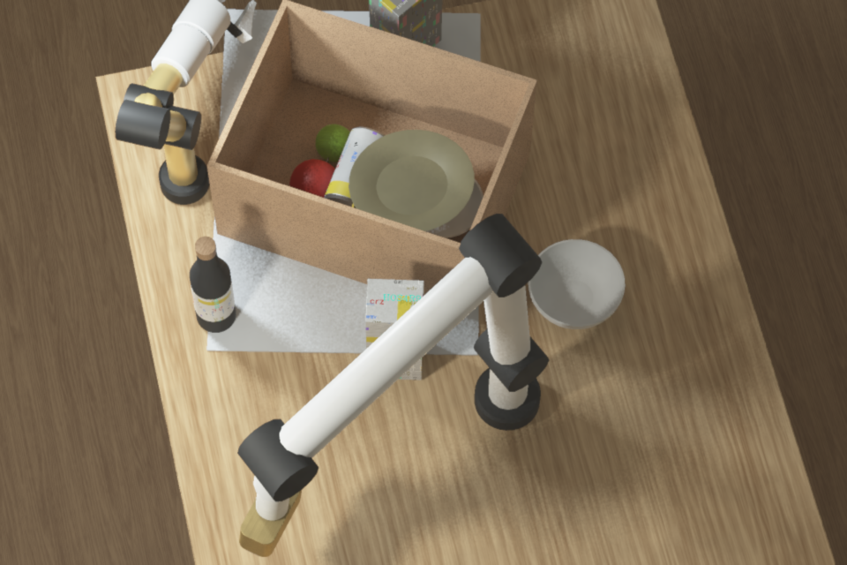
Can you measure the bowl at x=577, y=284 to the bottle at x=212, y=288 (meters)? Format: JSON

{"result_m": 0.56}

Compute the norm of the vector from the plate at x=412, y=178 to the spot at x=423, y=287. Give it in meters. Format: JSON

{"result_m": 0.23}

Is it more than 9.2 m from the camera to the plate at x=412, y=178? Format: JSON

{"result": false}

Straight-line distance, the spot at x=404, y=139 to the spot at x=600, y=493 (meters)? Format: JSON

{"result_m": 0.60}

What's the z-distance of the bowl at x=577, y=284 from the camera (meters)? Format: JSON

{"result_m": 3.86}

